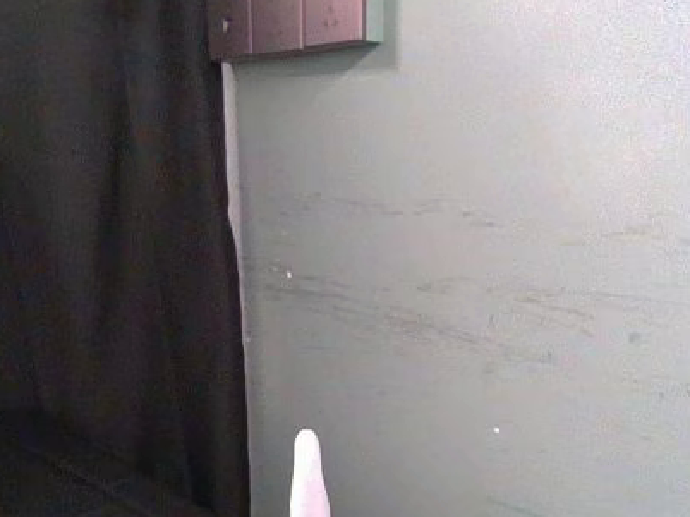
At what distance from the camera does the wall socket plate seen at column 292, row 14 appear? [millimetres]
843
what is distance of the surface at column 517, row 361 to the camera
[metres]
0.770
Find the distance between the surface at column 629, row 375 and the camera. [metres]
0.701
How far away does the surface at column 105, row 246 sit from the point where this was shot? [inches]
36.7
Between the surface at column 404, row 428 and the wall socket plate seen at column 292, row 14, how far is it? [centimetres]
53.8
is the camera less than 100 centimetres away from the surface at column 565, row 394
Yes.
